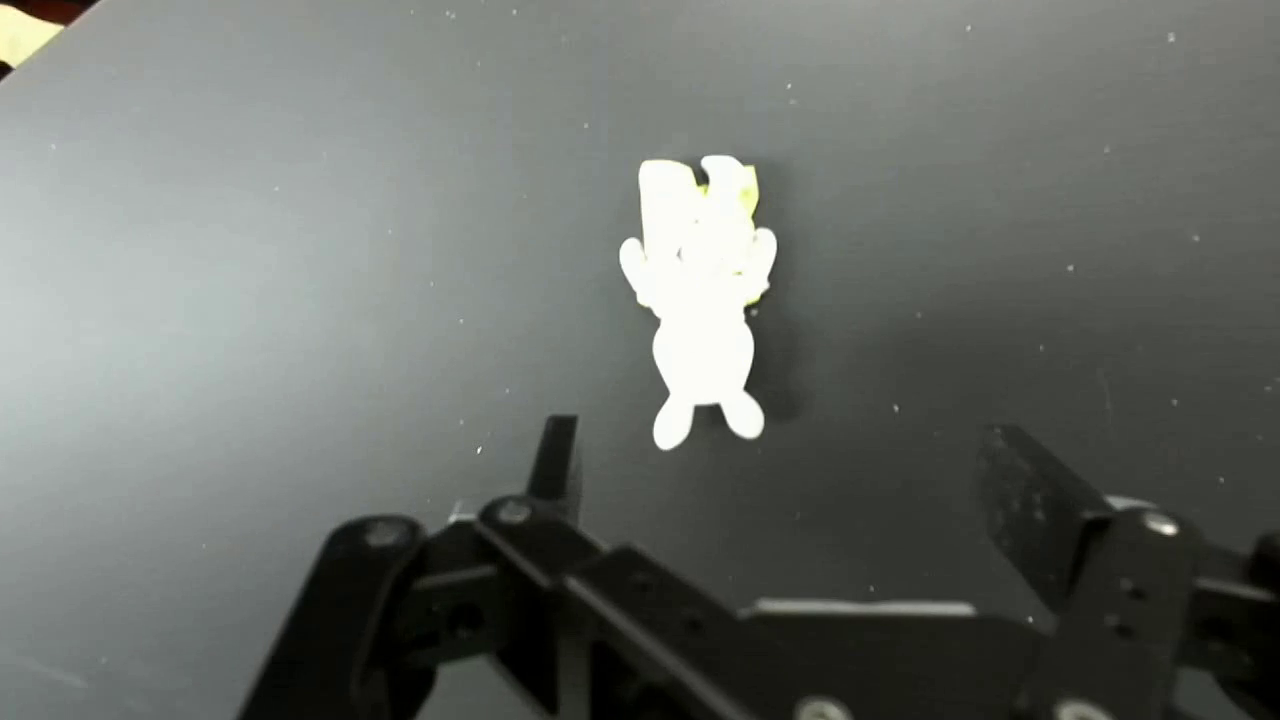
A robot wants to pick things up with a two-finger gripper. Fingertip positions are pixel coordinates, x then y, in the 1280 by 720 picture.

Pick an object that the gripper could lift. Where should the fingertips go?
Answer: [[636, 346], [793, 306]]

